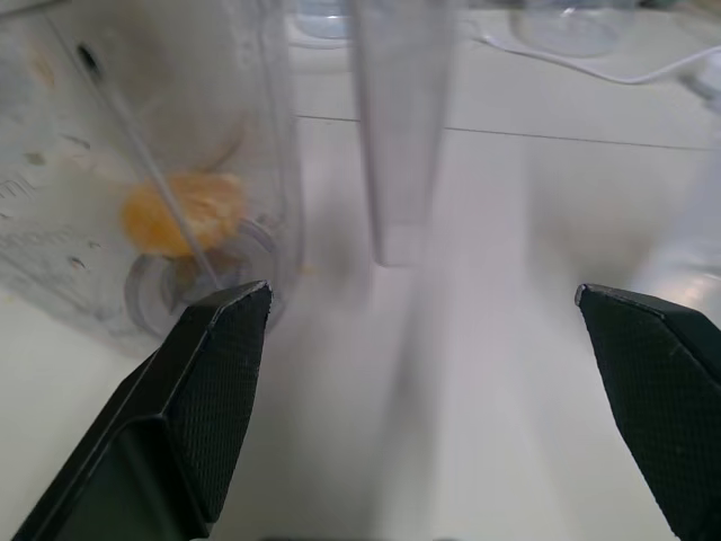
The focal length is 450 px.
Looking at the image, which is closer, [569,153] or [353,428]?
[353,428]

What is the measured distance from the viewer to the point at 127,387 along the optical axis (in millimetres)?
61

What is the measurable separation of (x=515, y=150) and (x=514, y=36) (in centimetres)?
17.9

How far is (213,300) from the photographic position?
8.2cm

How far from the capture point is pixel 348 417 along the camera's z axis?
0.190 metres

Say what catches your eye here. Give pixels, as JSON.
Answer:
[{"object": "orange segment", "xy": [153, 220]}]

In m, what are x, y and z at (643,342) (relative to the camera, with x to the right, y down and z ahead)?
(0.050, 0.012, 0.077)

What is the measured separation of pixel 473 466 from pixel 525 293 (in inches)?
3.80

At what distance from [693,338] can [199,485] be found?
7.8 cm

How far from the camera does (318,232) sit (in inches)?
10.14

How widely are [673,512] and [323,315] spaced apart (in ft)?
0.552

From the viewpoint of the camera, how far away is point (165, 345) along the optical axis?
6.7 centimetres

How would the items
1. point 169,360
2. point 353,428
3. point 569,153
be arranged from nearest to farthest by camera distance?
point 169,360 → point 353,428 → point 569,153

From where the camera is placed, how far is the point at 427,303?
229mm

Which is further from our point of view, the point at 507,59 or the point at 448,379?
the point at 507,59

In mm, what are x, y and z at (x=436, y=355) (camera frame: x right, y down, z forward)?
(38, 40, 210)

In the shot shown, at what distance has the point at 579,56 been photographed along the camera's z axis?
16.16 inches

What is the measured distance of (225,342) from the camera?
76 mm
